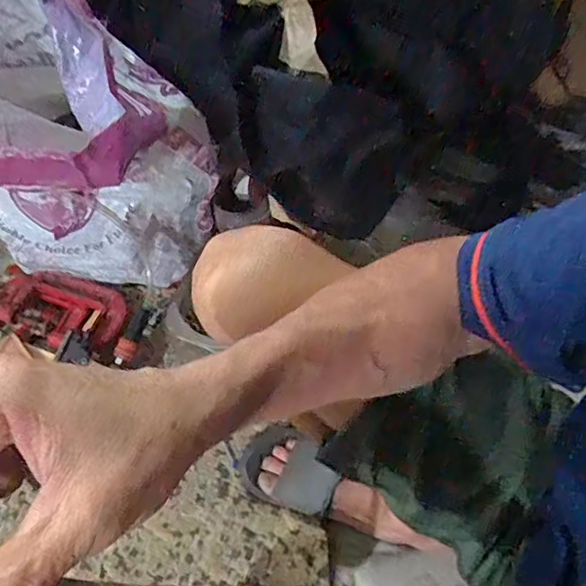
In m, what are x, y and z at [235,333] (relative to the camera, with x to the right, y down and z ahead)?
(-0.041, 0.029, 0.400)

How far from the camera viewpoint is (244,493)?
28.88 inches

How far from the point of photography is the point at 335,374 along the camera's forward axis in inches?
12.52

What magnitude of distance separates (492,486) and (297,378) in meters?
0.25

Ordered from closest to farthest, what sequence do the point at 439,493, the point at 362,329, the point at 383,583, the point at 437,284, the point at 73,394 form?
the point at 73,394
the point at 362,329
the point at 437,284
the point at 439,493
the point at 383,583

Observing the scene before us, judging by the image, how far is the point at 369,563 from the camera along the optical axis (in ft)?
2.41

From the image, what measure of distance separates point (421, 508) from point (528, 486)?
0.291 ft

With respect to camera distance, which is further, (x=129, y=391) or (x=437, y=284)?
(x=437, y=284)

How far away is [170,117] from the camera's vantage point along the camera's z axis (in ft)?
2.00

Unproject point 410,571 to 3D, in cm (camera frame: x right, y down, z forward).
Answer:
(14.6, 35.1, 73.2)

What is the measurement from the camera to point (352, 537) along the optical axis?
0.74 metres

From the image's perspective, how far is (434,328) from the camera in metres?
0.35

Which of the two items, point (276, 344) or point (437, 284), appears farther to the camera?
point (437, 284)

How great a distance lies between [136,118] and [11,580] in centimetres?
47.8

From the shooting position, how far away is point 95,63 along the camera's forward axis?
0.54 m

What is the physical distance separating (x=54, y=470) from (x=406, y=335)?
0.709ft

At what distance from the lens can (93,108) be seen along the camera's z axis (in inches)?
20.29

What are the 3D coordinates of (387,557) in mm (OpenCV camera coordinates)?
(119, 338, 738)

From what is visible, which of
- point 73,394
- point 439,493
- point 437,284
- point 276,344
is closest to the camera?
point 73,394

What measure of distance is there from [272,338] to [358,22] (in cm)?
64.1

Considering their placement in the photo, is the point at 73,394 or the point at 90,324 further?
the point at 90,324

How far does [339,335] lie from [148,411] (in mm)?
126

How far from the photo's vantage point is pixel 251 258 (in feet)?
1.29
